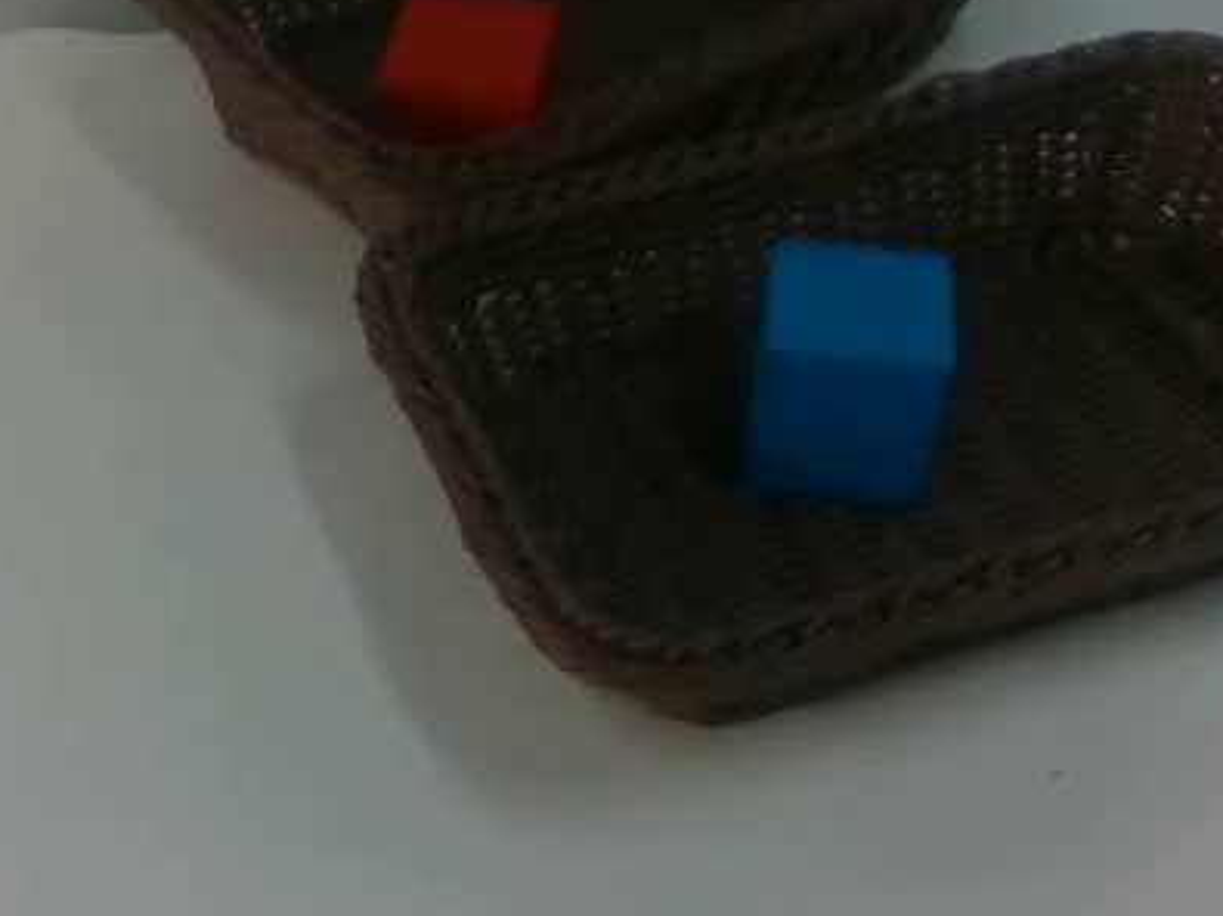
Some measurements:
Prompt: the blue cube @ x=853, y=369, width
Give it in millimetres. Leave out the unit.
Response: 51

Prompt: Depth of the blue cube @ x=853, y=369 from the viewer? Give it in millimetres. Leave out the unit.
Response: 503

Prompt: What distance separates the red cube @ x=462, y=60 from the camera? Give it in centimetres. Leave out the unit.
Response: 59.4

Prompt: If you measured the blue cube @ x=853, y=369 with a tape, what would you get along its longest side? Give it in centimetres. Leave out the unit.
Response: 7.1

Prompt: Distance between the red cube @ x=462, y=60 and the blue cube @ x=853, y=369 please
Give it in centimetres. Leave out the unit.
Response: 17.7

